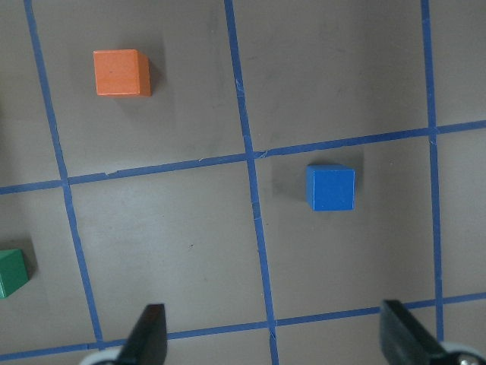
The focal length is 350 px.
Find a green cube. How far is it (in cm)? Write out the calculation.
Position in the image: (14, 277)
Edge pixels: (14, 249), (14, 291)
Size in pixels = 291 − 249 = 42 px
True size ≈ 5.4 cm
Distance from the camera = focal length × true size / size in pixels = 350 × 5.4 / 42 = 45.0 cm
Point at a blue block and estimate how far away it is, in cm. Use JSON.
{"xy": [329, 182], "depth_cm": 41.5}
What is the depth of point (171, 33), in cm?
43.3
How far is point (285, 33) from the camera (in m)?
0.434
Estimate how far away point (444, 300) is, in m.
0.493
